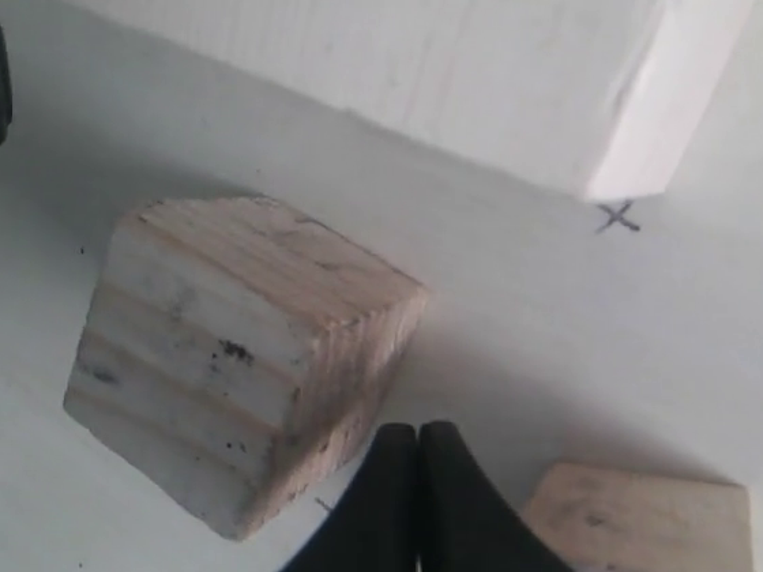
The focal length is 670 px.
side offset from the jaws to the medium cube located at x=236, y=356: Left 3.3 cm.
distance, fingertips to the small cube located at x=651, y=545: 4.1 cm.
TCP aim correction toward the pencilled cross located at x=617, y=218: Right 4.2 cm; up 3.8 cm.
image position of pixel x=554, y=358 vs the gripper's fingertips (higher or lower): Higher.
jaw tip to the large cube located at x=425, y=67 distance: 7.6 cm.
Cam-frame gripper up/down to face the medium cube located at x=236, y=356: Up.
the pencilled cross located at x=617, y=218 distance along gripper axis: 3.4 cm.
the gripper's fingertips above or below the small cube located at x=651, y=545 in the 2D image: Above.
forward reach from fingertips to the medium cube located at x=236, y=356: 1.2 cm.
